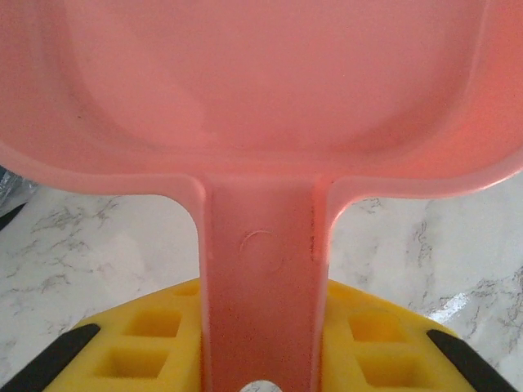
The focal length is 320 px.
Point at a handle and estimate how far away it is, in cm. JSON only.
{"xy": [264, 241], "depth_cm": 6.5}
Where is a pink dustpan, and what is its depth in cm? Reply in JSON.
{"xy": [265, 114], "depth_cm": 8.9}
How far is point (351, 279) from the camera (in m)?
0.29
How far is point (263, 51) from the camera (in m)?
0.09
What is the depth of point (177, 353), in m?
0.06
